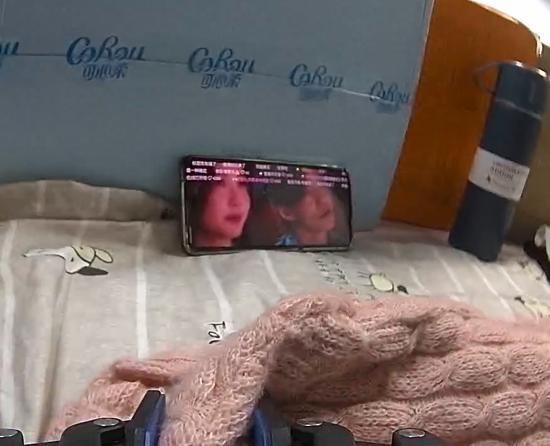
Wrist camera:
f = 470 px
Prompt: does the spot at pixel x=103, y=273 sit closer to the lens than the spot at pixel x=351, y=154 does
(Y/N)
Response: Y

Prompt: Relative to the camera, is the spot at pixel x=172, y=217 nearer than the spot at pixel x=481, y=104? (Y/N)
Response: Y

Prompt: how far away is the spot at pixel x=443, y=179 from the camera in this shot
Response: Approximately 0.525 m

Prompt: Quick check: how far is the spot at pixel x=351, y=154 from the spot at pixel x=103, y=273?
Response: Approximately 0.256 m

Prompt: How far away from the viewer does the spot at pixel x=120, y=438 sit?
Response: Approximately 0.095 m

Prompt: From the spot at pixel x=523, y=88, how far is the spot at pixel x=172, y=217?
Response: Approximately 0.376 m

Prompt: How far is the spot at pixel x=523, y=88 from me, looking through this camera?
Response: Approximately 0.430 m

